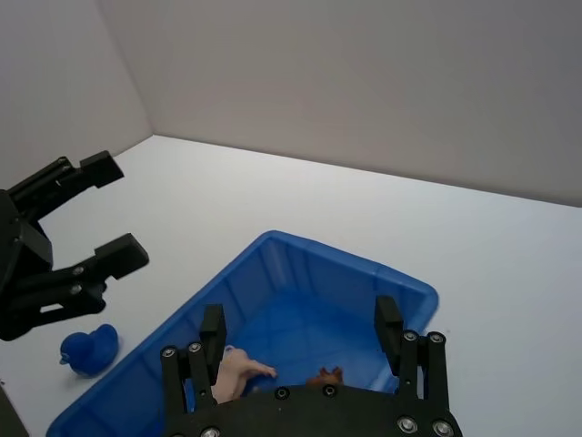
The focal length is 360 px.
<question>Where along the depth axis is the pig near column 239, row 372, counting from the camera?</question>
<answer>288 millimetres</answer>
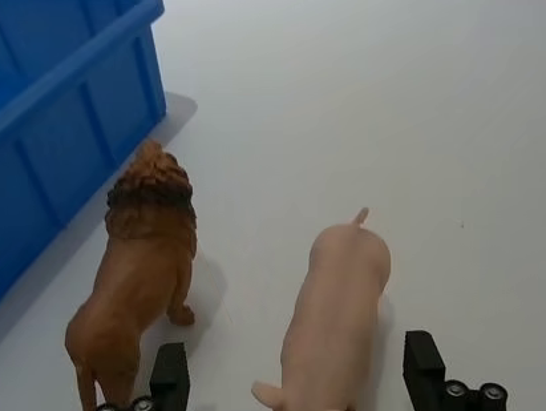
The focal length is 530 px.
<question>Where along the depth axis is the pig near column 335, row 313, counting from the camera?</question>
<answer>171 millimetres</answer>
